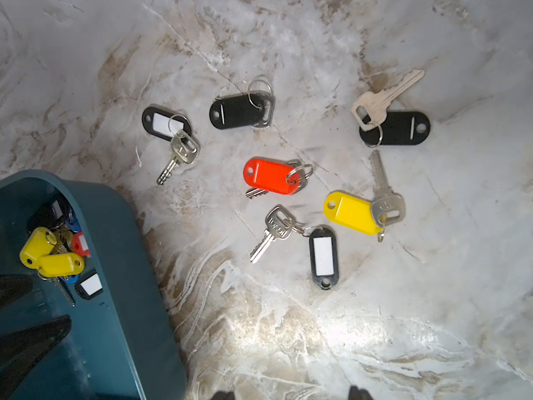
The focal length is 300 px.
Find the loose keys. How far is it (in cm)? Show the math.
Position in the image: (274, 176)
Edge pixels: (244, 178), (311, 174)
Size in pixels = sqrt((311 - 244)^2 + (178 - 174)^2) = 67 px
Physical size ≈ 5.6 cm
Distance = focal length * physical size / size in pixels = 300 * 5.6 / 67 = 25.1 cm
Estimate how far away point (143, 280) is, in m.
0.260
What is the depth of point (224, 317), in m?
0.276
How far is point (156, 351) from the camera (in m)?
0.249
